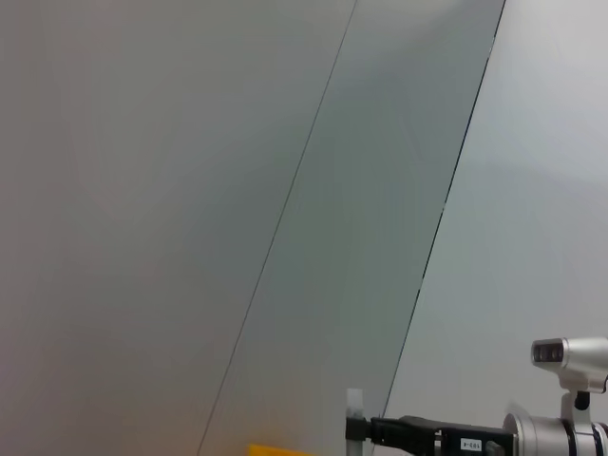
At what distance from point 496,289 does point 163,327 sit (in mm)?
596

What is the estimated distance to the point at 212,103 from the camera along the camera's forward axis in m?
0.592

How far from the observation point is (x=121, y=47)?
1.652ft

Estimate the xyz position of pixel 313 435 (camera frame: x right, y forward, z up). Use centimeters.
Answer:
(2.3, 81.8, -29.0)

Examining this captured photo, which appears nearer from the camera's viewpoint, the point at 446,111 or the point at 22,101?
the point at 22,101

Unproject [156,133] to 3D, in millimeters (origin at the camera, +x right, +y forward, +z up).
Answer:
(-131, 544, 91)

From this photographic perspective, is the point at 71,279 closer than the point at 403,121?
Yes

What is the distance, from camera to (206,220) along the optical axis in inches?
23.90

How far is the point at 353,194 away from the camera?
81.6 centimetres

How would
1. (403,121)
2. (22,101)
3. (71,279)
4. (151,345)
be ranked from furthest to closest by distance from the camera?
1. (403,121)
2. (151,345)
3. (71,279)
4. (22,101)

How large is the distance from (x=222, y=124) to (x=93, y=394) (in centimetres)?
29.2

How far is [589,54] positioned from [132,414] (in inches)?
36.62

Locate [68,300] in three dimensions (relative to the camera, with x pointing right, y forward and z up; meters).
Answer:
(-0.195, 0.499, -0.061)

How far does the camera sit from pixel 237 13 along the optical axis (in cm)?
60.0

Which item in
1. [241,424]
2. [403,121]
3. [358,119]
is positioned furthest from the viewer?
[403,121]

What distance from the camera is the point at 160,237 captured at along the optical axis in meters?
0.564

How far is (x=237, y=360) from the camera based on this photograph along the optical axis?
2.215 ft

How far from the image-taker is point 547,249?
0.941 metres

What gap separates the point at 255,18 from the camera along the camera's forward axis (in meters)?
0.621

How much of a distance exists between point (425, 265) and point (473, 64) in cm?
37.6

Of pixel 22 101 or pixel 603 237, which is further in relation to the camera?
pixel 603 237

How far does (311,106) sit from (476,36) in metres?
0.489
